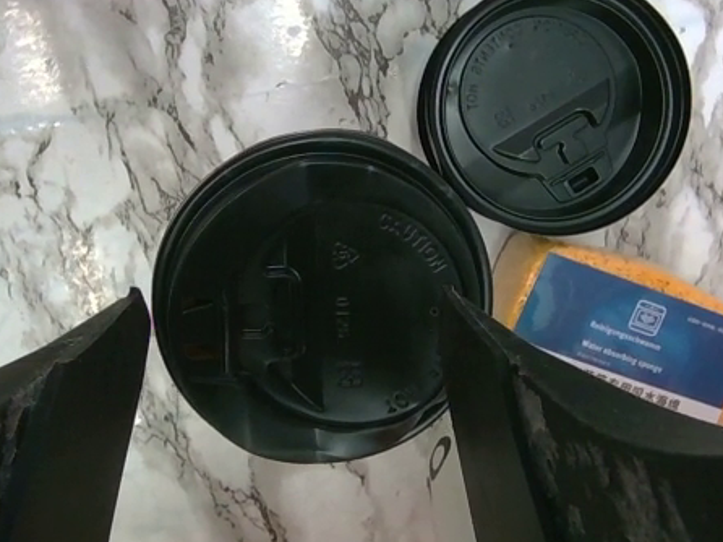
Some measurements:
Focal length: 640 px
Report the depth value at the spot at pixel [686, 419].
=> Around 84mm.
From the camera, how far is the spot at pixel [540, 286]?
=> Around 258mm.
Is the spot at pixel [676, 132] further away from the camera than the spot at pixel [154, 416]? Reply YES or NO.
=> NO.
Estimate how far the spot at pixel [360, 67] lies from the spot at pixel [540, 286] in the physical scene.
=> Around 115mm.
